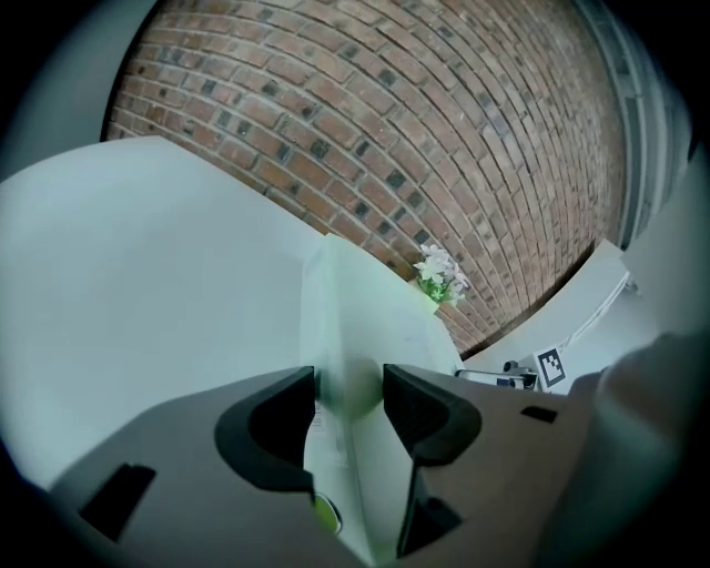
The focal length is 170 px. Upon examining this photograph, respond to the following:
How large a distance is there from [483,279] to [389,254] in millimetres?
448

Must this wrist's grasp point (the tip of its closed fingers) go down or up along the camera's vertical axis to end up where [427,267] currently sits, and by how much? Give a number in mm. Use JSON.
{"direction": "up", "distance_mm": 94}

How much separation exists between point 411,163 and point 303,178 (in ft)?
0.893

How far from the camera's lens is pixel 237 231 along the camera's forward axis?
240mm

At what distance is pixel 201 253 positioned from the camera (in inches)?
6.60

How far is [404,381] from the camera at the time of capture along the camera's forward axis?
7.6cm

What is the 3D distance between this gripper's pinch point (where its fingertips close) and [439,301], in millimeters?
433

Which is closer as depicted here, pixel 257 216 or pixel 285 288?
pixel 285 288

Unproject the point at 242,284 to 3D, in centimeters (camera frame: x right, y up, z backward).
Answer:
(-14.0, -0.1, -18.9)

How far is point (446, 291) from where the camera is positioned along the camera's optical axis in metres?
0.447

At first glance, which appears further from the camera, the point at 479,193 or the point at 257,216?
the point at 479,193

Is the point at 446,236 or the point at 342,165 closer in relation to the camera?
the point at 342,165

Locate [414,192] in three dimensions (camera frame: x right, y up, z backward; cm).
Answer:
(16.3, 24.6, -40.1)

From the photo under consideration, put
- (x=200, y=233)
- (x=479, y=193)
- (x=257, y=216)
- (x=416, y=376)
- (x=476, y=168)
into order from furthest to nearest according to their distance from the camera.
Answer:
1. (x=479, y=193)
2. (x=476, y=168)
3. (x=257, y=216)
4. (x=200, y=233)
5. (x=416, y=376)

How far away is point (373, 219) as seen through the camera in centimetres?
44.5

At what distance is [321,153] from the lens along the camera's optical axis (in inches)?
13.14

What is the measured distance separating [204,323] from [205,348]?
0.086ft

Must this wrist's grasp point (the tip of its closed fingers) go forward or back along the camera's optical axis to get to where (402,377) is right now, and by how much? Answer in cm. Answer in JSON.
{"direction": "back", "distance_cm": 3.2}

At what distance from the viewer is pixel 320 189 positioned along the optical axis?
0.387m

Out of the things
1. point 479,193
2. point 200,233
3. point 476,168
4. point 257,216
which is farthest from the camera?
point 479,193

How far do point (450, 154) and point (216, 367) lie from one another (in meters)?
0.600

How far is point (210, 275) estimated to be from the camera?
16.2cm

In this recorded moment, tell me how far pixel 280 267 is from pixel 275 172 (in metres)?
0.280

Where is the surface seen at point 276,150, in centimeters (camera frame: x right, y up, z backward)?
(-18.4, 32.2, -31.7)

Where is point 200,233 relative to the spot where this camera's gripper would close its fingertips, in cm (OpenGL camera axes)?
(-22.4, 12.5, -7.1)

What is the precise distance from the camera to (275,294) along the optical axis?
21.7 cm

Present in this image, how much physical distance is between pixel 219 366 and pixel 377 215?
45.7 cm
